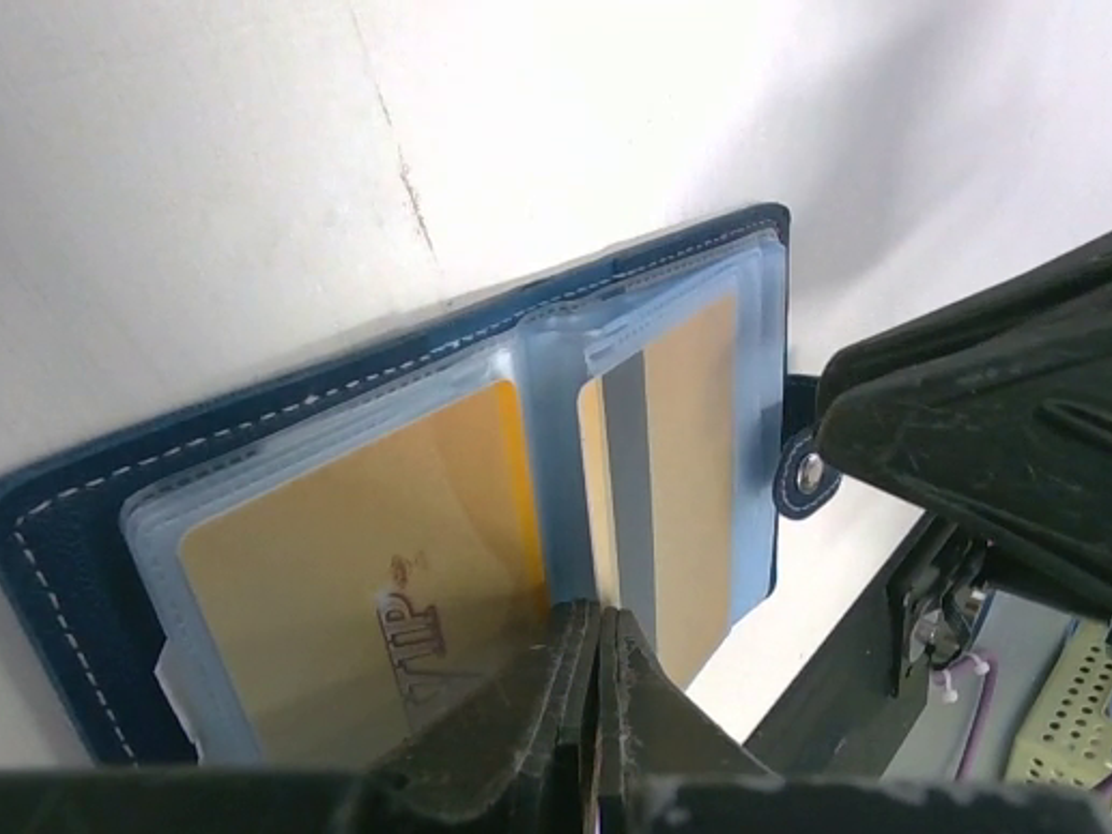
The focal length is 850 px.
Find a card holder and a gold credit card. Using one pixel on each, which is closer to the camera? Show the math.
Card holder: pixel (87, 531), depth ≈ 9.2 cm
Gold credit card: pixel (368, 590), depth ≈ 11.8 cm
Compare the depths: 9.2 < 11.8
Answer: card holder
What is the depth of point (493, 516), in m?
0.132
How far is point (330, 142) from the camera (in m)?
0.103
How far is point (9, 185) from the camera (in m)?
0.080
